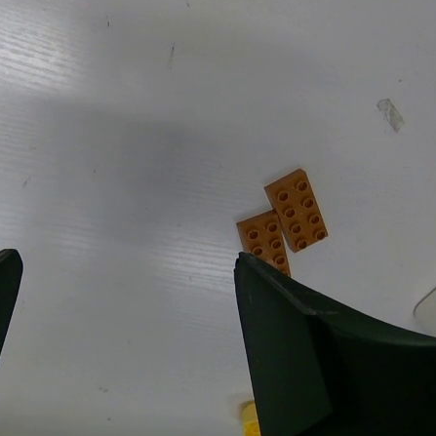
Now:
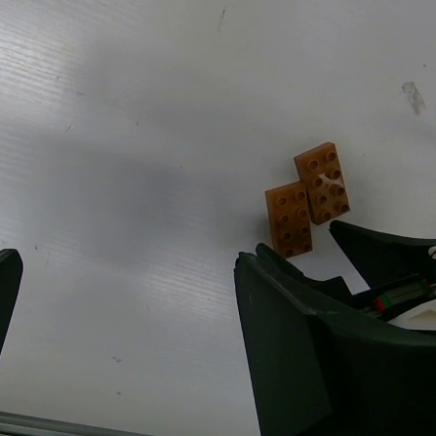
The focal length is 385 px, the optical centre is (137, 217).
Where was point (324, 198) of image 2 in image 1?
[298, 227]
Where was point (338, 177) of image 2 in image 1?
[312, 205]
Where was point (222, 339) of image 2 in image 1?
[207, 365]
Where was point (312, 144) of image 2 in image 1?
[282, 173]
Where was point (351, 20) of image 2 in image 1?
[314, 42]
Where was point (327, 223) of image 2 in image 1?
[302, 250]
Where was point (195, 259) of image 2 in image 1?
[170, 295]
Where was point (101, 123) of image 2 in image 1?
[57, 174]
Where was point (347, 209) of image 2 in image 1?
[325, 235]
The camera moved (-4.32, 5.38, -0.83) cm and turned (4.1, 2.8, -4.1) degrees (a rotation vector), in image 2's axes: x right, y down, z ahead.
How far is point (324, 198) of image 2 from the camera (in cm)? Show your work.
Match in image 1: (298, 227)
Lens distortion: small
Without the rotation = (298, 227) rotated by (-4.1, -2.8, 4.1) degrees = (275, 265)
Shift in y = 265 - 198 = 67 px
Pixels from centre = 265 - 217 = 48 px
Depth = (focal length * move down - pixels from centre * move ahead) / shift = (385 * 5.38 - 48 * (-0.83)) / 67 = (2071.3 - (-39.84)) / 67 = 2111.14 / 67 = 31.5 cm
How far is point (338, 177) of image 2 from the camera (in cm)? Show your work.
Match in image 1: (312, 205)
Lens distortion: small
Without the rotation = (312, 205) rotated by (-4.1, -2.8, 4.1) degrees = (289, 244)
Shift in y = 244 - 177 = 67 px
Pixels from centre = 244 - 217 = 27 px
Depth = (focal length * move down - pixels from centre * move ahead) / shift = (385 * 5.38 - 27 * (-0.83)) / 67 = (2071.3 - (-22.41)) / 67 = 2093.71 / 67 = 31.2 cm
